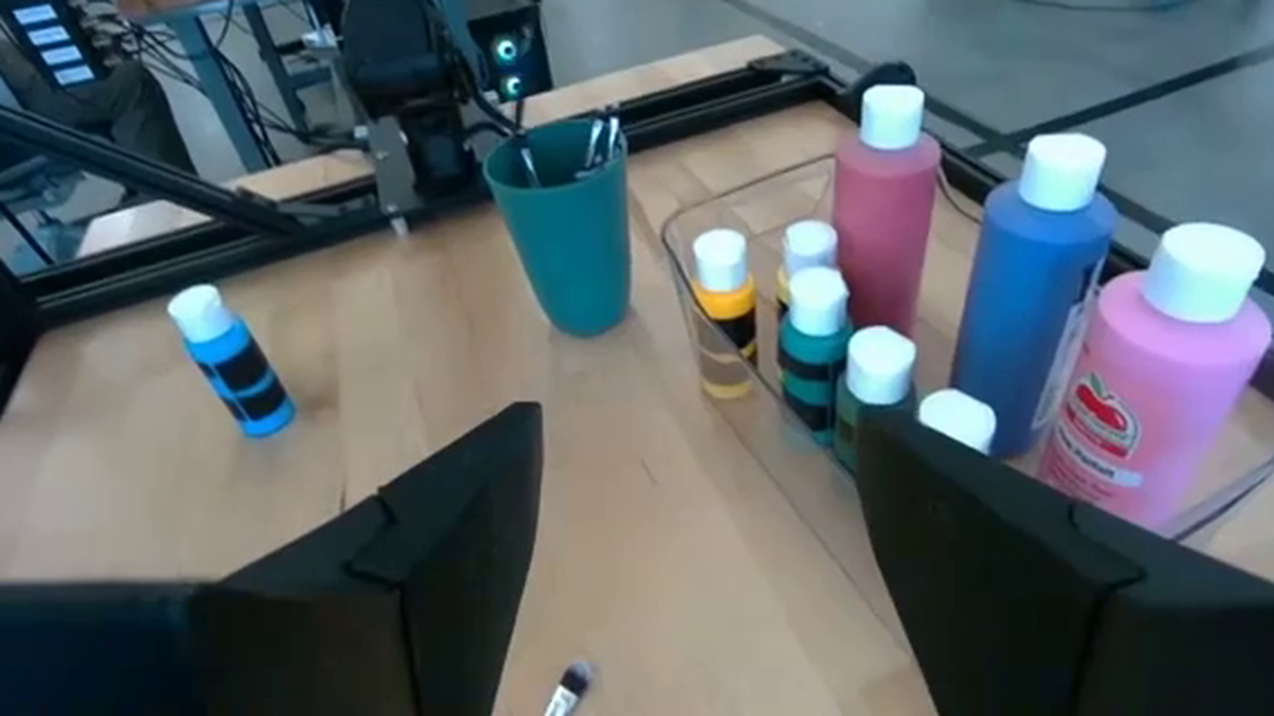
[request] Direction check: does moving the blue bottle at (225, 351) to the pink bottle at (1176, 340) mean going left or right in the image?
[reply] Right
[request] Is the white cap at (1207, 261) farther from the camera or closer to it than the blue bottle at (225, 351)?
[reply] Closer
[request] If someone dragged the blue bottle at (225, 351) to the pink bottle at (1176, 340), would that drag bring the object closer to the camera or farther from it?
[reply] Closer
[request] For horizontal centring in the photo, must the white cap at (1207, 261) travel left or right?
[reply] Left
